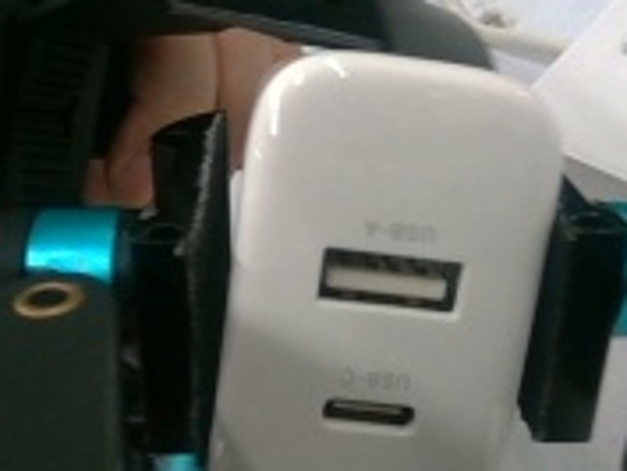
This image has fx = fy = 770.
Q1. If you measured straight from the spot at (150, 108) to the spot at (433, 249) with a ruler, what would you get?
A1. 109 mm

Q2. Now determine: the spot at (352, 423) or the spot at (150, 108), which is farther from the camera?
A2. the spot at (150, 108)

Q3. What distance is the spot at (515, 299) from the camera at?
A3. 92 mm

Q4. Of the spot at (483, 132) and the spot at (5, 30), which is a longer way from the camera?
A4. the spot at (5, 30)

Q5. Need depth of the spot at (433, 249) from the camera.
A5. 90 mm

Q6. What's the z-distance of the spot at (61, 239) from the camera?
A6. 90 mm

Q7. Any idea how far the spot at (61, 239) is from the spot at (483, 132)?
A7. 51 mm

